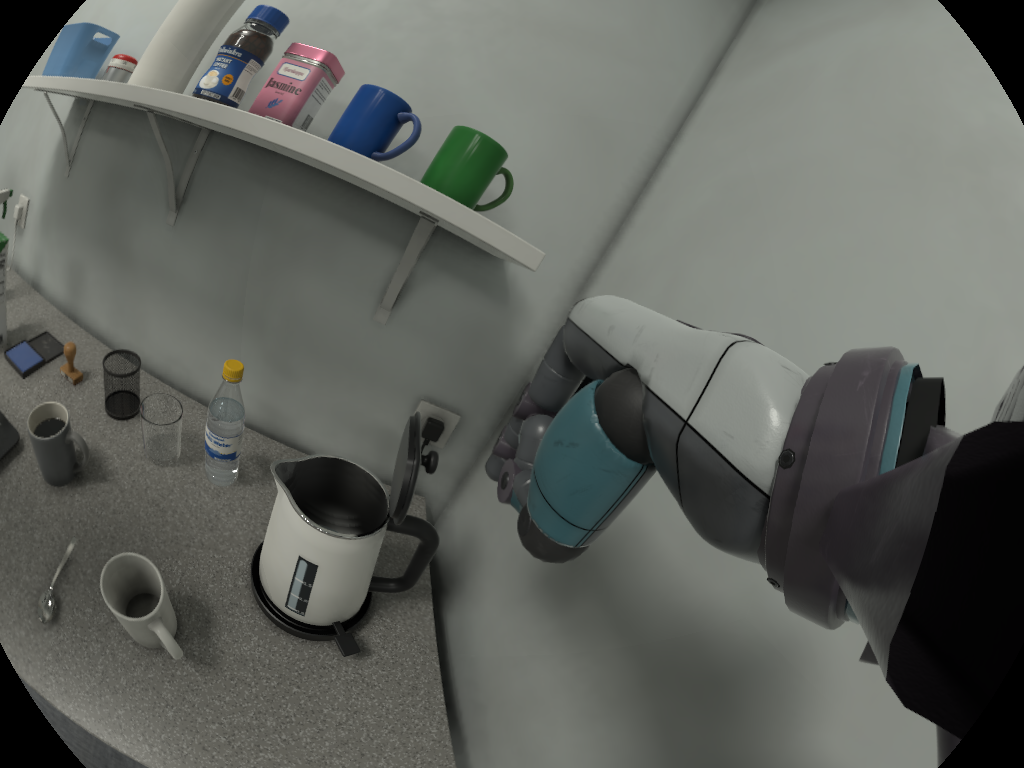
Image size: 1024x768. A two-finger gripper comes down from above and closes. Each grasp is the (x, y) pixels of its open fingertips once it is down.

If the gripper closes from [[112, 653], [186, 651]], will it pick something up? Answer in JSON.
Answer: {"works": false, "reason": "slips"}

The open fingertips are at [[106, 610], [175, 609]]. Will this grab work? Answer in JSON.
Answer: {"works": true}

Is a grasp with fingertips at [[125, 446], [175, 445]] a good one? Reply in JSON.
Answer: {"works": false, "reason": "slips"}

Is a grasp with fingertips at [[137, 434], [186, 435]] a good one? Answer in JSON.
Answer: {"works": true}

